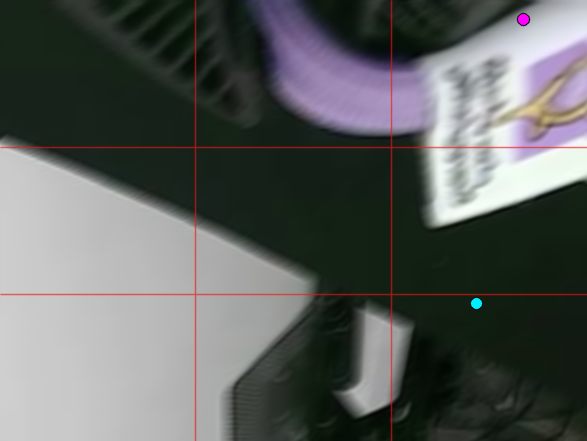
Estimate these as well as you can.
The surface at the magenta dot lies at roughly 0.118 m from the camera.
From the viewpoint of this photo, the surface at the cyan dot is 0.495 m away.
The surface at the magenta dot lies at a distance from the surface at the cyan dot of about 0.389 m.
